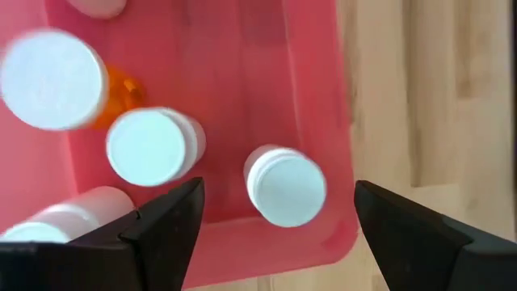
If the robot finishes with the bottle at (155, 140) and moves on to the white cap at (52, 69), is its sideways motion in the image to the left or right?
Left.
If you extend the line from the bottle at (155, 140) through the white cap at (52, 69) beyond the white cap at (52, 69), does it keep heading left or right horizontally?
Left.
